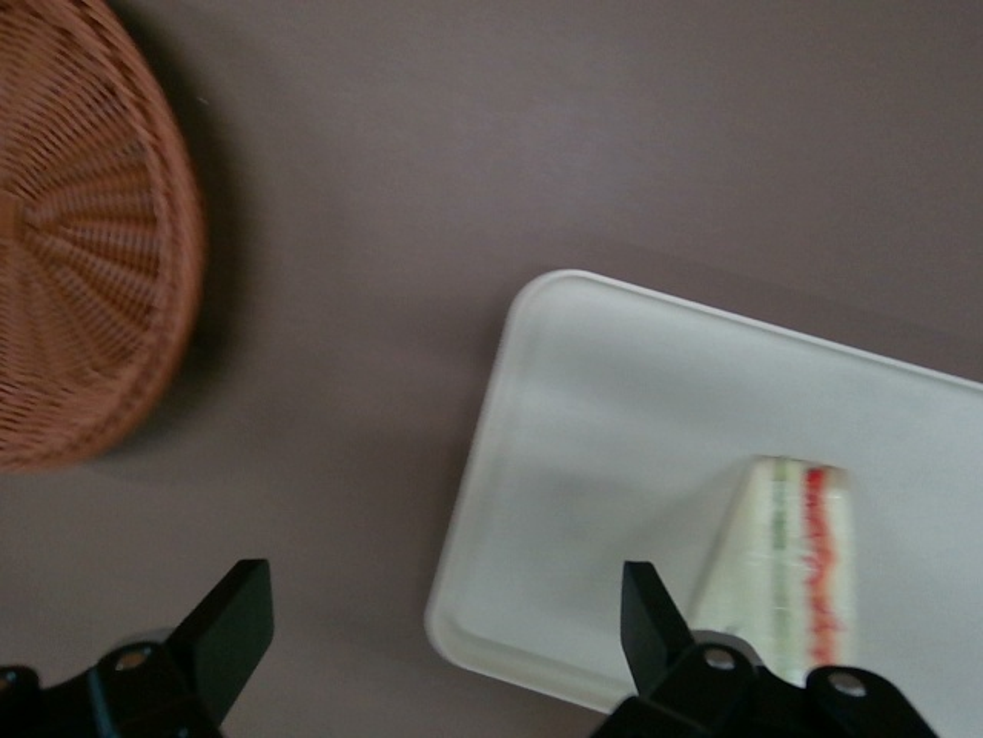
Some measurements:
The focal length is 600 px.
Relative to the jaws, the side-to-side position of the tray near x=616, y=414 is 83mm right.
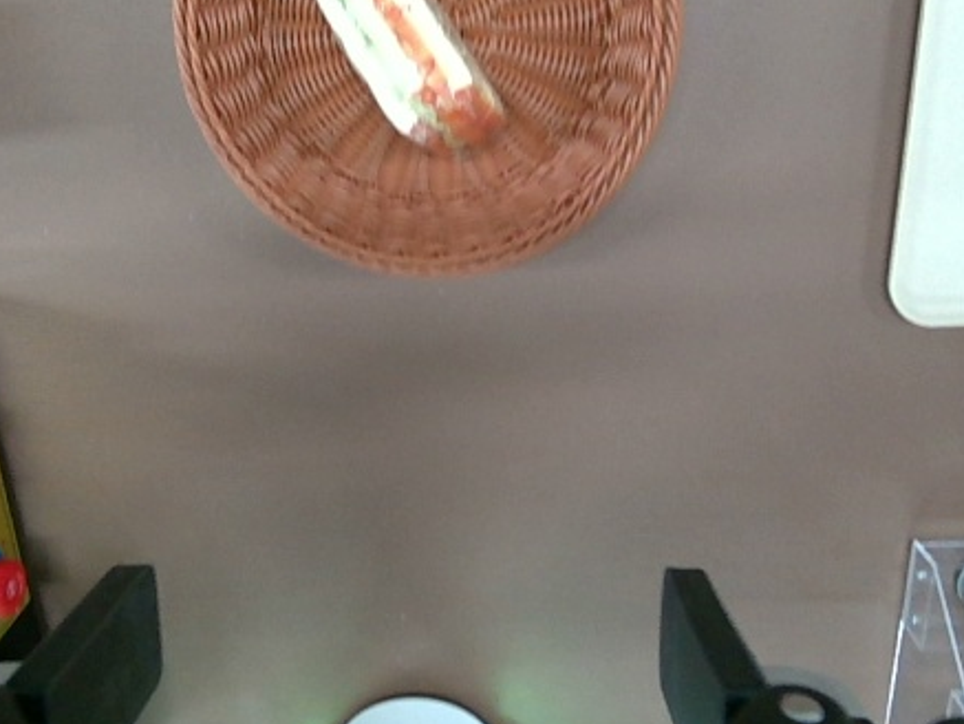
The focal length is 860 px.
Relative to the jaws, the side-to-side position of the basket near x=281, y=188 is 110mm left.
